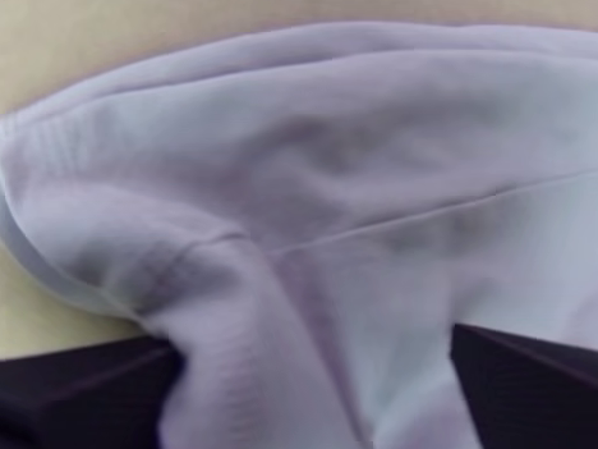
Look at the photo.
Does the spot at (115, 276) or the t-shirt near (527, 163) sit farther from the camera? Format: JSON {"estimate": "t-shirt near (527, 163)"}
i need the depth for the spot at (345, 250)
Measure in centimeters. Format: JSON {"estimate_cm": 12.0}
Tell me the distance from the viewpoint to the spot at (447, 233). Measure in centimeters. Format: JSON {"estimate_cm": 13.1}
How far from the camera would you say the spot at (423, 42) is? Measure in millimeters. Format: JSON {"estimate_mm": 142}
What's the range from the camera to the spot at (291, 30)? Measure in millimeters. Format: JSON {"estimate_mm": 135}
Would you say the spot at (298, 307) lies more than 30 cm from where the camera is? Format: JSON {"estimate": false}
